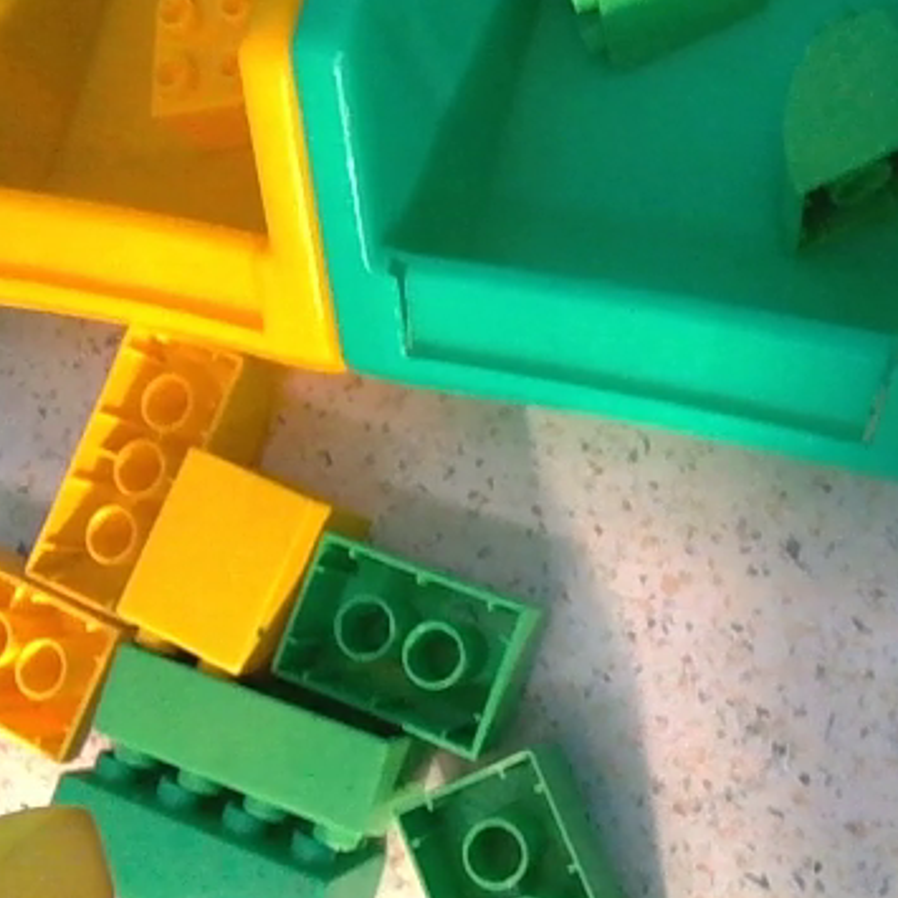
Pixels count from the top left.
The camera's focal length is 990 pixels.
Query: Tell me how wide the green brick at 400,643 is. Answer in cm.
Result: 3.2
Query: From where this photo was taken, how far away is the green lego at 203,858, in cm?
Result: 19.4
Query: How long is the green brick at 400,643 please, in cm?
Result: 5.0
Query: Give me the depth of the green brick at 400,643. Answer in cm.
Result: 20.5
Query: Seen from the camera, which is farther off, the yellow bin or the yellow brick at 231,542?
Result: yellow bin
